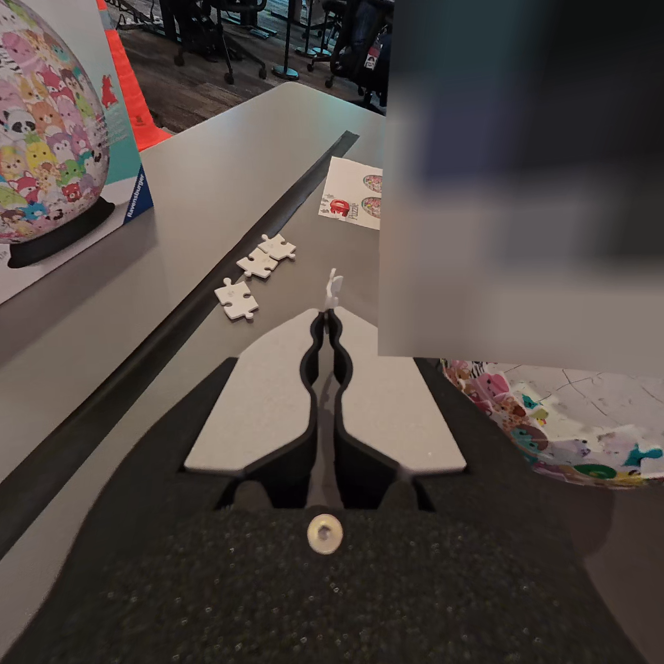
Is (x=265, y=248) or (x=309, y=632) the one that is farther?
(x=265, y=248)

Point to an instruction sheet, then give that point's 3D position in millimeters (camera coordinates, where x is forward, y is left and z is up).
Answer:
(352, 200), at (348, -24, 159)

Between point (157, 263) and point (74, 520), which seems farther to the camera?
point (157, 263)

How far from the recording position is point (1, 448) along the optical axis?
14.1 centimetres

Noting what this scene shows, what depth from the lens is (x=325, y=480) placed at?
16.5 cm

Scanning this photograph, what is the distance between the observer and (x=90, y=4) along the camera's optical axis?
16.3 centimetres

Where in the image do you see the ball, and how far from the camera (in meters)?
(563,428), 0.121 meters

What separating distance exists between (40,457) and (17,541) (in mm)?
35

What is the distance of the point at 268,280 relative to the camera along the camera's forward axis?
245 mm

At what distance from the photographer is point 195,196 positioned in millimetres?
288

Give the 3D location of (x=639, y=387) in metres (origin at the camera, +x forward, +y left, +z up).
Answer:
(0.106, -0.111, -0.020)

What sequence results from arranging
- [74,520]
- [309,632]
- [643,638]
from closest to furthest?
[309,632], [74,520], [643,638]

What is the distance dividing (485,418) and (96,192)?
28.0 centimetres

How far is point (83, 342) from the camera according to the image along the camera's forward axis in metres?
0.180

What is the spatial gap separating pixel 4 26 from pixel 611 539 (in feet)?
1.409

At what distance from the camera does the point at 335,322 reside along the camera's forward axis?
0.115 metres

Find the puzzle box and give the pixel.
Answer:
[40, 136]

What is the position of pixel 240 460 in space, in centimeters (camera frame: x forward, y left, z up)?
(6.4, 2.0, -2.9)

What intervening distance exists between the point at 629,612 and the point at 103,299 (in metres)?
0.369

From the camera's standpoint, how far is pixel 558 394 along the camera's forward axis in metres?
0.120
